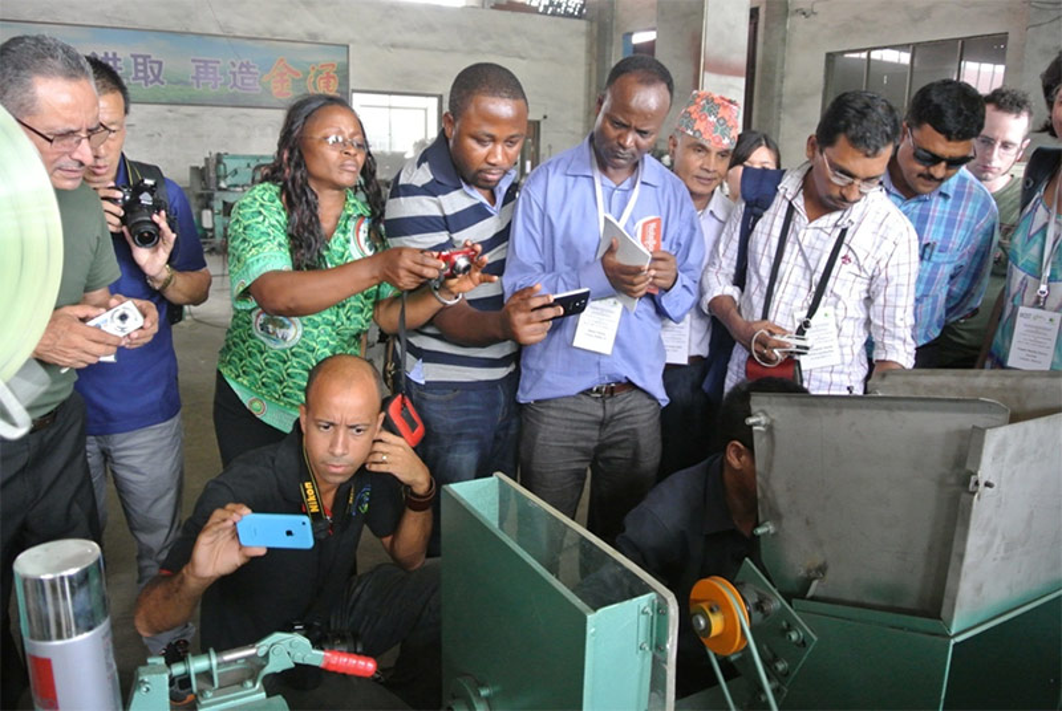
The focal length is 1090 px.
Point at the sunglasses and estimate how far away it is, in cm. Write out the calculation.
Position in the image: (933, 157)
Edges: (911, 146), (964, 165)
Size in pixels = sqrt((964 - 911)^2 + (165 - 146)^2) = 56 px
Real size ≈ 13.0 cm
Depth = focal length * real size / size in pixels = 1090 * 13.0 / 56 = 253.0 cm
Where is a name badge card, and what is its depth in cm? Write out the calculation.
Position in the image: (822, 342)
Edges: (818, 366), (827, 309)
Size in pixels = sqrt((827 - 818)^2 + (366 - 309)^2) = 58 px
Real size ≈ 13.0 cm
Depth = focal length * real size / size in pixels = 1090 * 13.0 / 58 = 244.3 cm
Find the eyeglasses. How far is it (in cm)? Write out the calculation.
Position in the image: (72, 138)
Edges: (15, 120), (109, 137)
Size in pixels = sqrt((109 - 15)^2 + (137 - 120)^2) = 96 px
Real size ≈ 15.6 cm
Depth = focal length * real size / size in pixels = 1090 * 15.6 / 96 = 177.1 cm
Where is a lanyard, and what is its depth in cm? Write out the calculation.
Position in the image: (821, 279)
Edges: (791, 203), (797, 334)
Size in pixels = sqrt((797 - 791)^2 + (334 - 203)^2) = 131 px
Real size ≈ 29.5 cm
Depth = focal length * real size / size in pixels = 1090 * 29.5 / 131 = 245.5 cm
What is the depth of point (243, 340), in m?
2.398
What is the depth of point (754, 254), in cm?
256.6
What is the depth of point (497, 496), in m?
1.726
